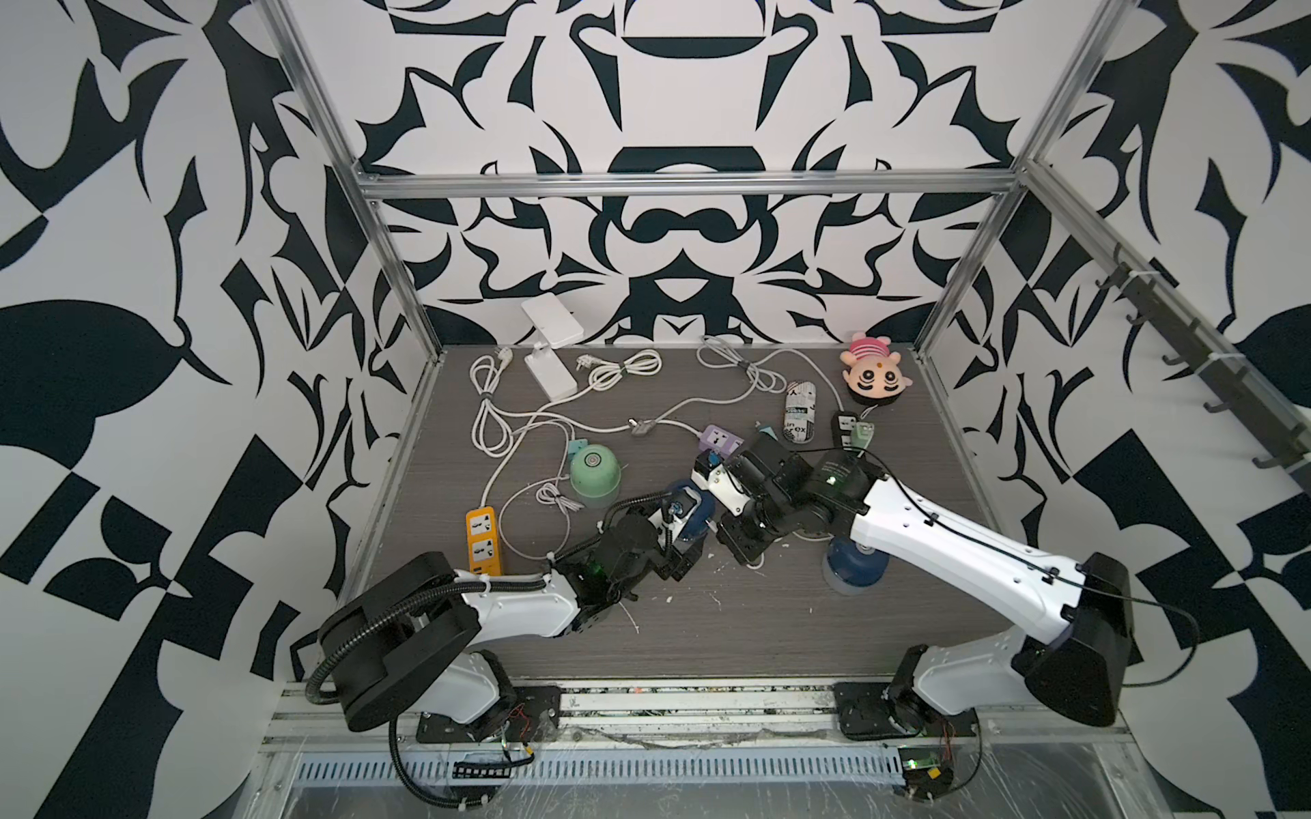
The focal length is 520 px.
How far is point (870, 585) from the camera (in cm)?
81.6
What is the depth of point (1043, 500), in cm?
89.5
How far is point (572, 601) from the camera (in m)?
0.609
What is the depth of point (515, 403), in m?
1.108
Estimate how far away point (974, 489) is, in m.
1.029
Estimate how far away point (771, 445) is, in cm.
58.8
